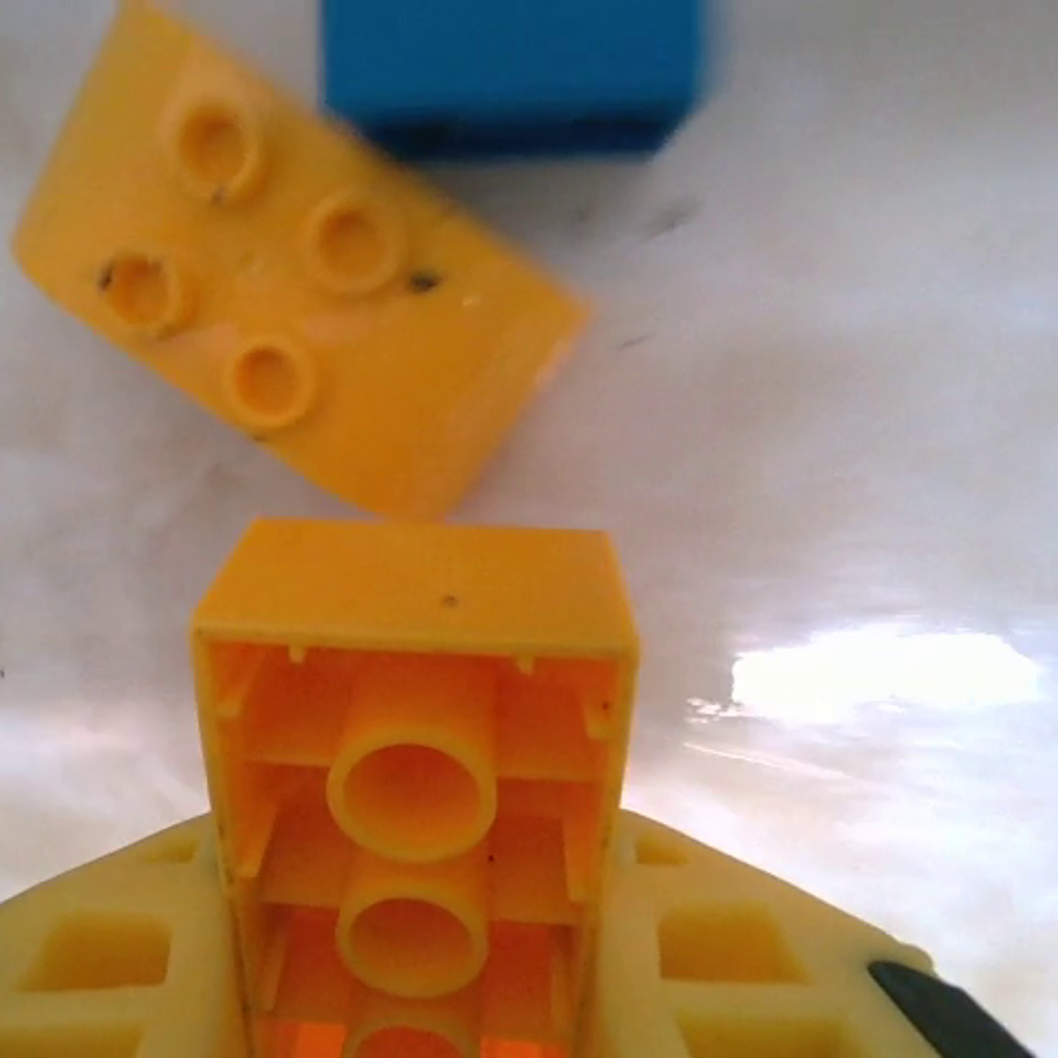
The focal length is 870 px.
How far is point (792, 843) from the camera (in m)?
0.12
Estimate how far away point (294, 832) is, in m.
0.07
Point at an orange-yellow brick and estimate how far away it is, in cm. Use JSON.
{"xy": [261, 258], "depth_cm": 8.6}
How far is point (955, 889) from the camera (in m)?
0.12
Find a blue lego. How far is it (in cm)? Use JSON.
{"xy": [437, 78], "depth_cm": 6.9}
